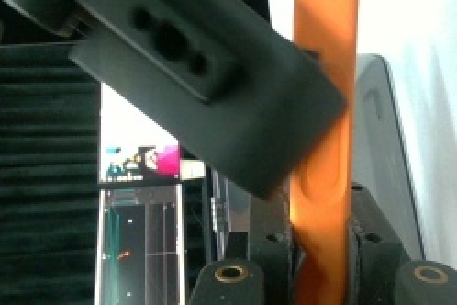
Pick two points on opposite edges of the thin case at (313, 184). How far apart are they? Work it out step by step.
True size ~ 1.3 cm
Edge pixels: (291, 184), (350, 186)
Apparent size = sqrt((350 - 291)**2 + (186 - 184)**2) = 59 px
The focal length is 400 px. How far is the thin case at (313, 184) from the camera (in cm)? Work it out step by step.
Depth = focal length * true size / apparent size = 400 * 1.3 / 59 = 8.8 cm
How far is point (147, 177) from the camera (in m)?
1.758
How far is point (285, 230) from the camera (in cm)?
8.4
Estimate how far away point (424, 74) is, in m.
0.197
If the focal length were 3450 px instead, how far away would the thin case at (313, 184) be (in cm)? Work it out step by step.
Depth = focal length * true size / apparent size = 3450 * 1.3 / 59 = 76.0 cm
